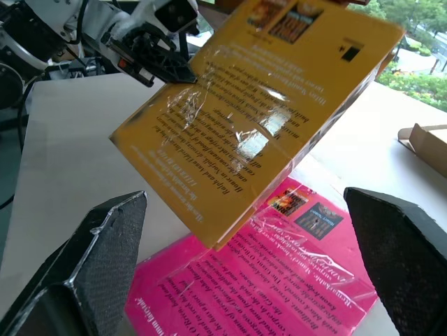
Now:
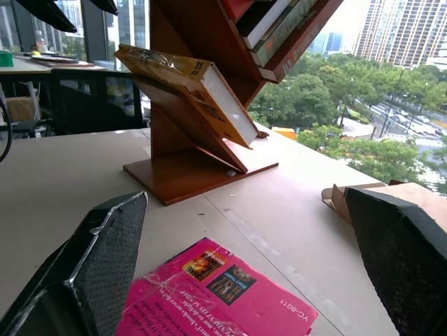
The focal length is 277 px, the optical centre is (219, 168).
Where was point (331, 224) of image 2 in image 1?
[408, 165]
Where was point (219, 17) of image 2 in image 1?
out of view
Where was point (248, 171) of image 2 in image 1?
hidden
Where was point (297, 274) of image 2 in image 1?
hidden
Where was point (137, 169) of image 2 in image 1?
hidden
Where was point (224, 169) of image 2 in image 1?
hidden
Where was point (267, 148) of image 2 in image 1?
hidden
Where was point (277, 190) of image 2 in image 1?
[345, 128]
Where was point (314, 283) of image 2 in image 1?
hidden
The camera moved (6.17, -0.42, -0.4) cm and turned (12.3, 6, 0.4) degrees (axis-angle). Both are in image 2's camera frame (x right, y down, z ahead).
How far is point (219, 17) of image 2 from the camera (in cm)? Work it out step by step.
Same point in image 1: out of view, so can't triangulate
Depth ≈ 38.3 cm
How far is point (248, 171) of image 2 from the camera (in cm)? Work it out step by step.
Same point in image 1: hidden, so can't triangulate
Depth ≈ 55.8 cm
